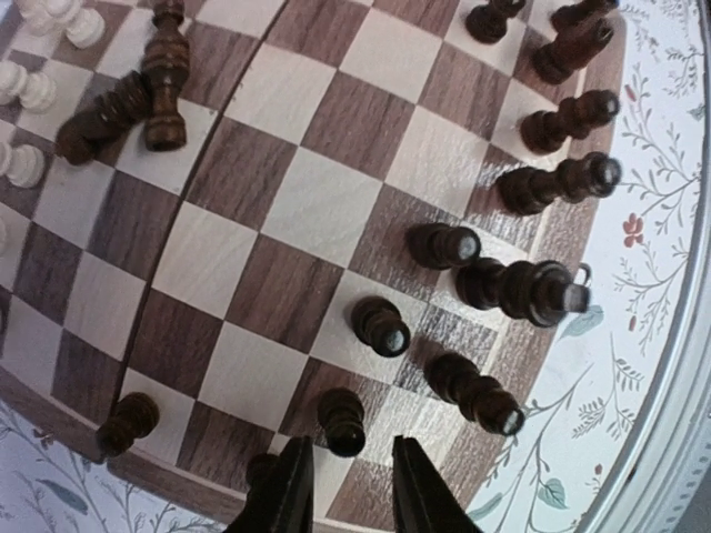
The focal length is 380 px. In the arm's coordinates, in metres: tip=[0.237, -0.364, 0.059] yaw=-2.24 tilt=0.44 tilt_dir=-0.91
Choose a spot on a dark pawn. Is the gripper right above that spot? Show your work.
Dark pawn: at (341, 413)
Spot straight below the gripper: (352, 448)
Error right in the image ≈ -0.002 m
Error up in the image ≈ 0.007 m
Image right, in the arm's axes = (cos(yaw), sin(yaw)) = (cos(-2.24), sin(-2.24)) = (-0.620, -0.784)
Image up, in the arm's axes = (-sin(yaw), cos(yaw)) = (0.784, -0.620)
Move = error right × image right + error up × image up = -0.002 × (-0.620, -0.784) + 0.007 × (0.784, -0.620) = (0.007, -0.003) m
Goal = tip + move = (0.237, -0.364) + (0.007, -0.003) = (0.244, -0.367) m
Length of the move = √(0.007² + (-0.003)²) = 0.008 m
Lined up (within 0.02 m)? 0.008 < 0.02, so yes
